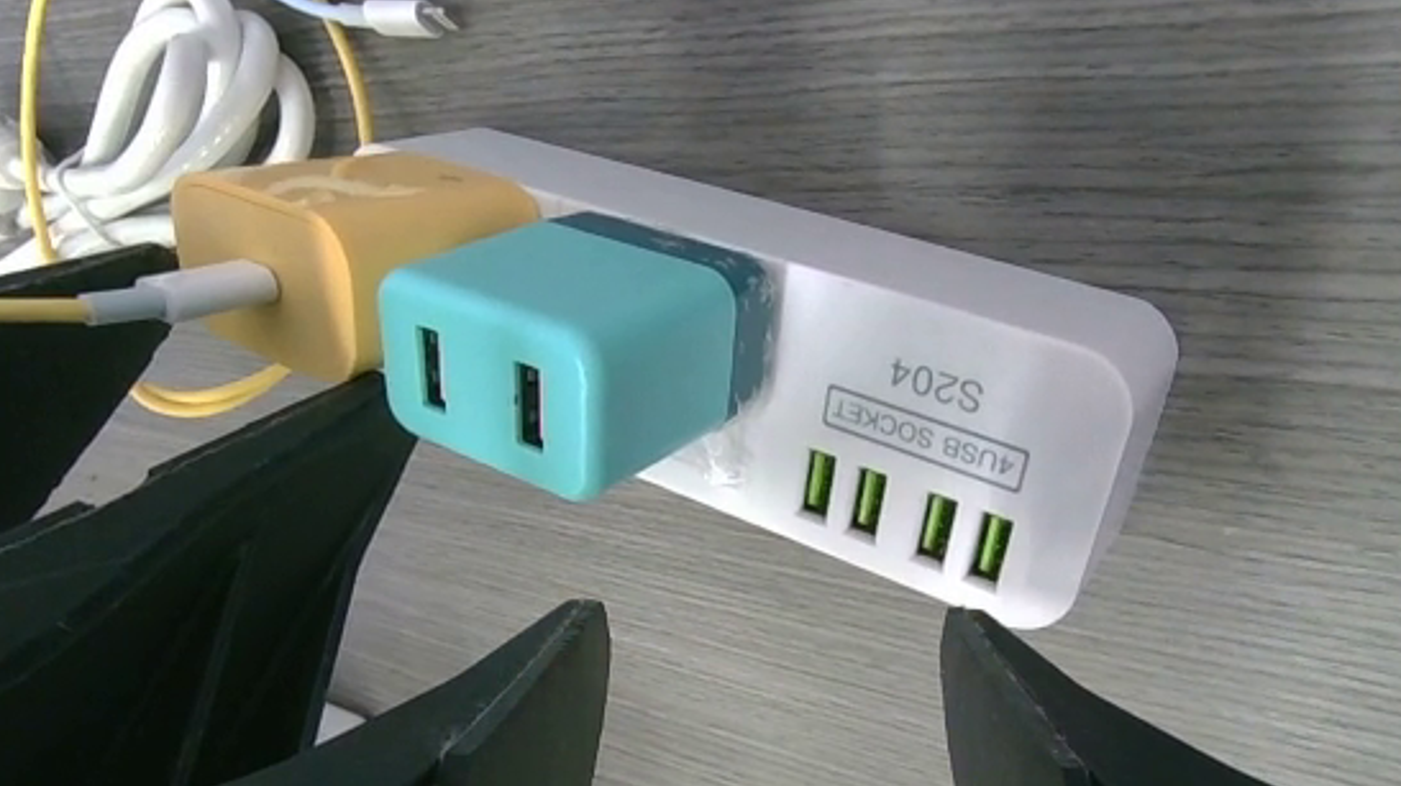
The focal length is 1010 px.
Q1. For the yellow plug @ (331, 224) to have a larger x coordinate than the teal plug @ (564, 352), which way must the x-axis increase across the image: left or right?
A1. left

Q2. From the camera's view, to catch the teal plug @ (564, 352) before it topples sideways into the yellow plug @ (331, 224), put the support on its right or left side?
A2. left

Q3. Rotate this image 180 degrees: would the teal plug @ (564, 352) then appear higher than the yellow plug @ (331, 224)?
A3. yes

